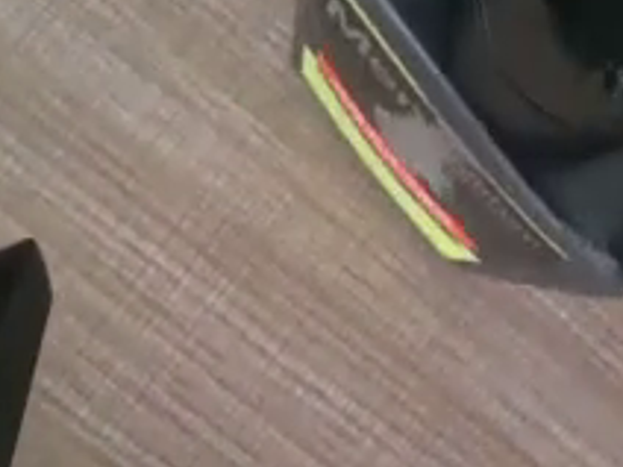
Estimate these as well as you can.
### Tell me if pixel <251, 277> is nearer to the camera than 50cm. Format: JSON
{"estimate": true}

### For this image, determine the depth of pixel <345, 353>. [centimeters] Format: JSON
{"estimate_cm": 21.0}

### If you measured straight from pixel <142, 142> to pixel <10, 163> with a ruler, what would you get? [centimeters] Format: JSON
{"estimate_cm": 2.8}

### I want to know how far pixel <10, 163> is from the camera. [centimeters] Format: JSON
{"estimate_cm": 20.7}

